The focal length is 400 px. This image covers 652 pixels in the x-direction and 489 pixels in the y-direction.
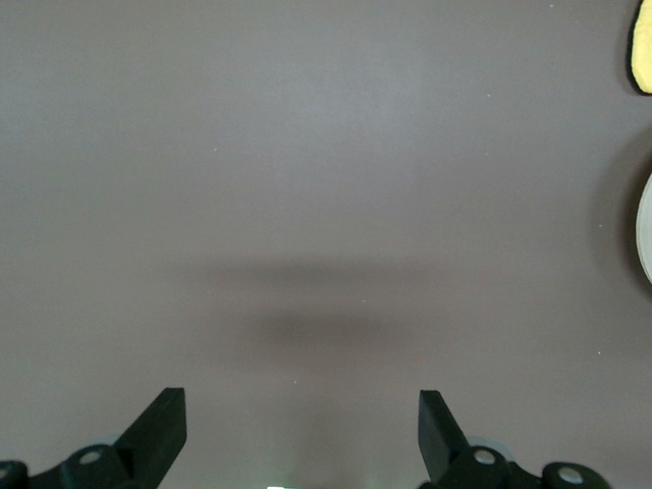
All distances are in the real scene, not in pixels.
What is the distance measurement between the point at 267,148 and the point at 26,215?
0.359 meters

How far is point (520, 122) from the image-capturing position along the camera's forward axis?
526mm

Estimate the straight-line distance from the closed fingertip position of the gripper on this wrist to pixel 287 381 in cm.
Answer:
46.1

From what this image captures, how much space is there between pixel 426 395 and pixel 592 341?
22.72 inches

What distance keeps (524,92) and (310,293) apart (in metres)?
0.398

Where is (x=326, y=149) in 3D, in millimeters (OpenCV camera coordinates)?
(-4, -133, 529)

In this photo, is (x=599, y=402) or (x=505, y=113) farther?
(x=599, y=402)

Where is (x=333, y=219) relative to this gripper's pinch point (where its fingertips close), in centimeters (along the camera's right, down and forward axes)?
(1.7, -10.2, 38.1)

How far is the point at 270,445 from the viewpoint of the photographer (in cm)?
62.2

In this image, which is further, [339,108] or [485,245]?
[485,245]

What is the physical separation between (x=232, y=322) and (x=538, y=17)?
582mm

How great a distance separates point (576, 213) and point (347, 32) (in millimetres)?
398

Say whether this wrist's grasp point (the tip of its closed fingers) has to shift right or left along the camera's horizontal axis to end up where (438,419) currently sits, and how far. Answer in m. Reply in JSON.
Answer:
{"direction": "right", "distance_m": 0.045}

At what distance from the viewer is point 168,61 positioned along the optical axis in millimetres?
515

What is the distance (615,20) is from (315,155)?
421 millimetres

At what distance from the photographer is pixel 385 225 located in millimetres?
550

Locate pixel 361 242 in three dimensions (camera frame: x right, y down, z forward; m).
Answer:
(0.045, -0.008, 0.553)

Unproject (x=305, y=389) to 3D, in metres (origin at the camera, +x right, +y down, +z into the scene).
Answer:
(-0.037, 0.215, 0.602)

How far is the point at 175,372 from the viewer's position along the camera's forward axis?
59.9 centimetres

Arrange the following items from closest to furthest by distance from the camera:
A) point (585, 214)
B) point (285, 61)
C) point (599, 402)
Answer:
1. point (285, 61)
2. point (585, 214)
3. point (599, 402)

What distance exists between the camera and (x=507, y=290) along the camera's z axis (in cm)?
57.1

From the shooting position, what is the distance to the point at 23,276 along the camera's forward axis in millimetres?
574

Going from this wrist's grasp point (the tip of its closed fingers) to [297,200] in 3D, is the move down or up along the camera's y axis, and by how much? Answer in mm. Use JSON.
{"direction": "up", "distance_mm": 129}

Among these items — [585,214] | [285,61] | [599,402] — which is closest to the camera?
[285,61]

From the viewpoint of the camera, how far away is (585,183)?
54.1cm

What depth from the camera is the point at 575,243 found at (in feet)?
1.828

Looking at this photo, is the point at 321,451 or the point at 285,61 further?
the point at 321,451
